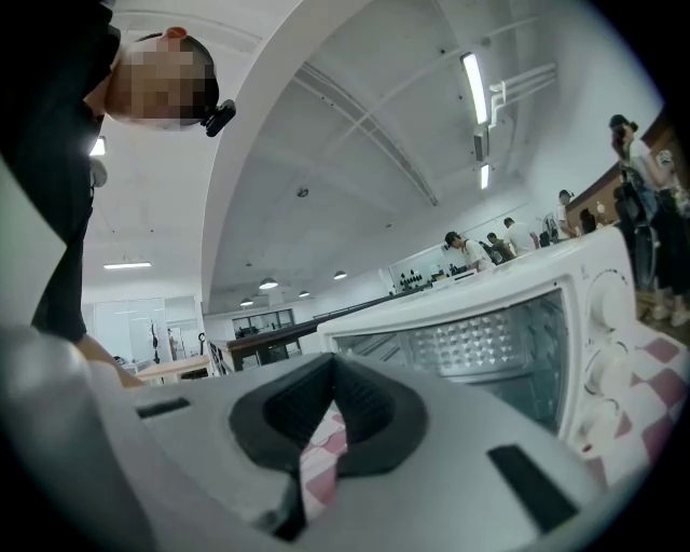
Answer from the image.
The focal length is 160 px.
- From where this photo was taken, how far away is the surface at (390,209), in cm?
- About 468.2 centimeters
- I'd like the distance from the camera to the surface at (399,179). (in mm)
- About 3438 millimeters
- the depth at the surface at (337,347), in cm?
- About 28.6 centimeters
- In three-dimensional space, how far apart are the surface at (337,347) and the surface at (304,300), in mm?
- About 6329 millimeters
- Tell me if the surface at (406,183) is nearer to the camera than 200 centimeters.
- No
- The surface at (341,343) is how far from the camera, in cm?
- About 29.1 centimeters
